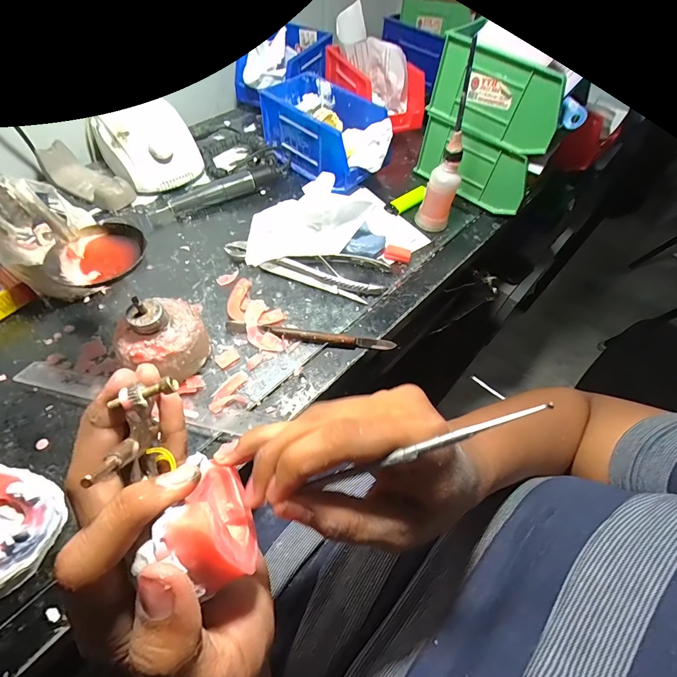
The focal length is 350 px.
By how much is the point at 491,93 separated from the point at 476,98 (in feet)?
0.067

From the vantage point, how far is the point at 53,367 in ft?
1.070

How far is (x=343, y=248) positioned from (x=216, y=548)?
0.346 m

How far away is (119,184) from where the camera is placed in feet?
1.451

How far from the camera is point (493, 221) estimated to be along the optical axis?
485mm

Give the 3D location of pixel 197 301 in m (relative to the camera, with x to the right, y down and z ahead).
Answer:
(-0.155, -0.041, 0.382)

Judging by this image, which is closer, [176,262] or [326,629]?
[326,629]

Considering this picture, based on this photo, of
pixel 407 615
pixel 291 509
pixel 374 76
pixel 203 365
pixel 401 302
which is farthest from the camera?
pixel 374 76

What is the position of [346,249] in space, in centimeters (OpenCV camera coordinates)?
(0.9, -10.8, 42.3)

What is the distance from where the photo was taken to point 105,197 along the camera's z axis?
435mm

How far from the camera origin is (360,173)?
476mm

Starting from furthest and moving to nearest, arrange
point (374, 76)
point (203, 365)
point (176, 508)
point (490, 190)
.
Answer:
point (374, 76), point (490, 190), point (203, 365), point (176, 508)

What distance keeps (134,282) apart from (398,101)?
46.8 centimetres

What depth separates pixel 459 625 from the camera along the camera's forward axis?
0.655ft

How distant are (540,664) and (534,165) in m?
0.475

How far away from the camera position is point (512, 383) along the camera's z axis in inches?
49.70

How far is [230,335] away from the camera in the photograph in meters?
0.364

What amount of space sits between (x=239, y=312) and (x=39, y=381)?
0.184m

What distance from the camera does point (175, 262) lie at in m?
0.409

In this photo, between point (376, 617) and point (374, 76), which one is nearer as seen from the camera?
point (376, 617)

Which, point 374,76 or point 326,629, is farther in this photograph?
point 374,76

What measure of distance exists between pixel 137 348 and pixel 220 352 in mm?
77

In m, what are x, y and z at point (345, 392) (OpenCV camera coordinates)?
(0.010, 0.071, 0.460)
